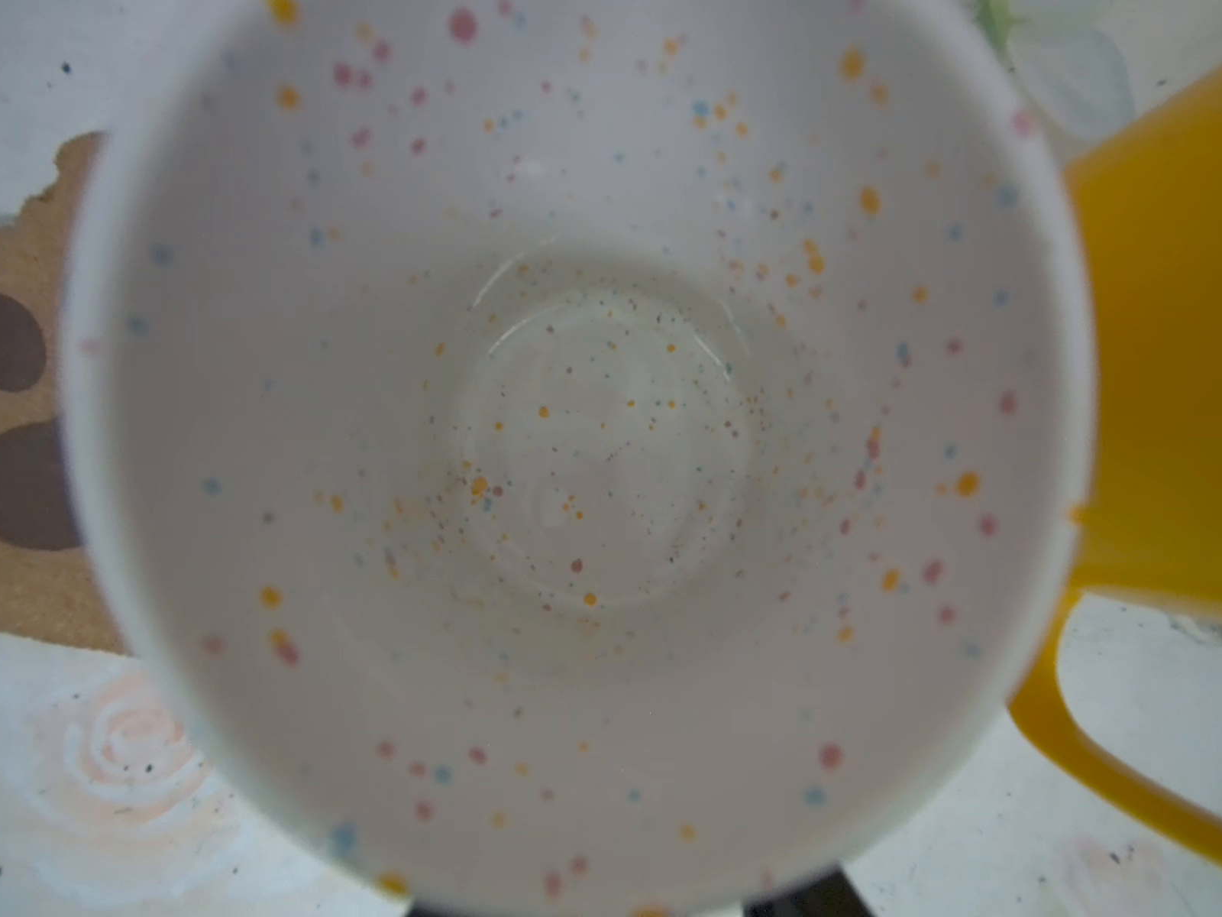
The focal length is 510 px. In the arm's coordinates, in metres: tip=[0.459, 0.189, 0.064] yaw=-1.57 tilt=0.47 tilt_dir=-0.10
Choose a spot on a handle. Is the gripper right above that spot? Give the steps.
Handle: at (1049, 733)
Spot straight below the gripper: (620, 675)
Error right in the picture ≈ 0.091 m
Error up in the picture ≈ 0.000 m
Picture right, in the arm's axes = (cos(yaw), sin(yaw)) = (cos(-1.57), sin(-1.57)) = (0.001, -1.000)
Picture up, in the arm's axes = (-sin(yaw), cos(yaw)) = (1.000, 0.001)
Move = error right × picture right + error up × picture up = 0.091 × (0.001, -1.000) + 0.000 × (1.000, 0.001) = (0.000, -0.091) m
Goal = tip + move = (0.459, 0.189) + (0.000, -0.091) = (0.459, 0.098) m
Length of the move = √(0.000² + (-0.091)²) = 0.091 m
Lined up (within 0.02 m)? 0.091 ≥ 0.02, so no
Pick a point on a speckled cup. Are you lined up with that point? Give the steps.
Speckled cup: at (581, 335)
Spot straight below the gripper: (620, 675)
Error right in the picture ≈ -0.010 m
Error up in the picture ≈ 0.086 m
Picture right, in the arm's axes = (cos(yaw), sin(yaw)) = (cos(-1.57), sin(-1.57)) = (0.001, -1.000)
Picture up, in the arm's axes = (-sin(yaw), cos(yaw)) = (1.000, 0.001)
Move = error right × picture right + error up × picture up = -0.010 × (0.001, -1.000) + 0.086 × (1.000, 0.001) = (0.086, 0.010) m
Goal = tip + move = (0.459, 0.189) + (0.086, 0.010) = (0.545, 0.199) m
Length of the move = √(0.086² + 0.010²) = 0.087 m
Lined up (within 0.02 m)? 0.087 ≥ 0.02, so no
